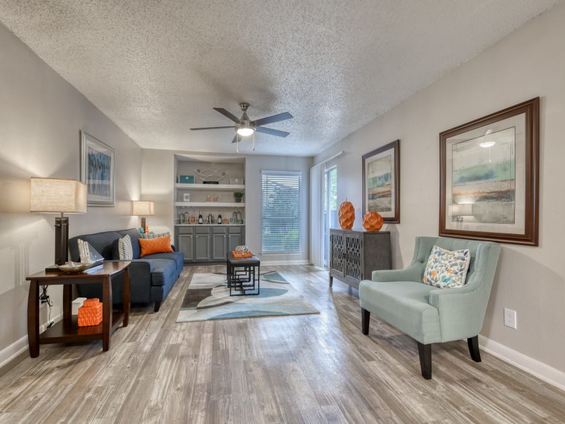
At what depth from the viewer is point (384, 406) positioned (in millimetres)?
1707

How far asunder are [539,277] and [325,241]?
4.20 meters

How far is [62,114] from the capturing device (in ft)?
9.68

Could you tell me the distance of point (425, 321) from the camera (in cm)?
201

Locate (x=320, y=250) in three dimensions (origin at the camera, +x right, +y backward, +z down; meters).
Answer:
(0.79, -6.18, 0.80)

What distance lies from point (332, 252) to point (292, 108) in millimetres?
2268

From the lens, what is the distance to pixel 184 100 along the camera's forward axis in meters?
3.50

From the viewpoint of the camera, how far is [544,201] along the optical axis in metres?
2.06

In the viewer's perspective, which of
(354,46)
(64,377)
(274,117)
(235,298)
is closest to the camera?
(64,377)

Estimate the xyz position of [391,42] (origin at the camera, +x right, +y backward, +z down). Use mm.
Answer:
(858, -2357, -1344)

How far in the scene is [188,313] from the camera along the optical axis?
3278 millimetres

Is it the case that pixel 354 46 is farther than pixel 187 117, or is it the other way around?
pixel 187 117

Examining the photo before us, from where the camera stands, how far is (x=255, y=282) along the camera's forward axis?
475 centimetres

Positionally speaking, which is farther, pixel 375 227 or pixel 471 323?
pixel 375 227

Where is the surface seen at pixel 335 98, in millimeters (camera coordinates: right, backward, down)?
(622, -3474, -1335)

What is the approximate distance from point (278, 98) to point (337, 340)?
265 cm

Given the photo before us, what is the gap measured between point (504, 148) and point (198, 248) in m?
5.46

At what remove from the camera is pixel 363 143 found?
179 inches

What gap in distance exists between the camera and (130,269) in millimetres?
3279

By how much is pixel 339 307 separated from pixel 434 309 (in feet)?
5.41

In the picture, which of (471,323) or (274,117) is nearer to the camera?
(471,323)

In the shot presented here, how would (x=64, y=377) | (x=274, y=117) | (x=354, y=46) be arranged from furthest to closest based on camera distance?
(x=274, y=117) → (x=354, y=46) → (x=64, y=377)

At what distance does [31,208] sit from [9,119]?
0.69m
